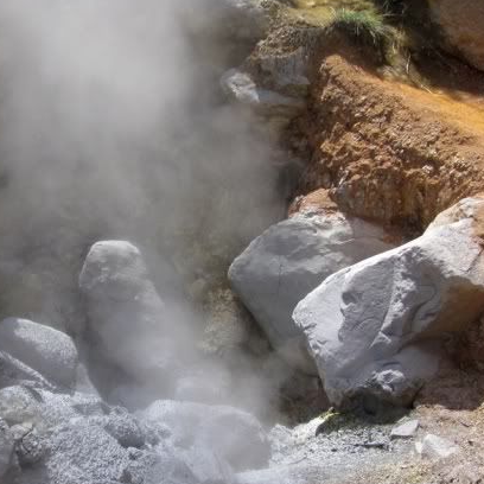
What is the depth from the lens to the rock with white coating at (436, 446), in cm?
473.0
